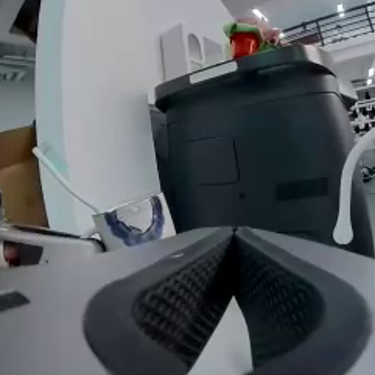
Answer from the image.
- Does the mug seen at (129, 219) lie farther from the camera than the point at (363, 263)?
- Yep.
- Say the depth of the point at (189, 56). In cm, please.
- 182.8cm, roughly.
- The mug seen at (129, 219) and the point at (360, 5): distance in cm?
- About 654.4cm, straight-line.
- In terms of distance to the camera, which is greater: the point at (360, 5) or the point at (190, 193)?
- The point at (360, 5).
- checking depth order, the point at (115, 70) or the point at (345, 59) nearer the camera?
- The point at (115, 70) is closer to the camera.
- Along the viewing direction, how far away is the point at (337, 217) in cm?
- I'd say 47.4cm.
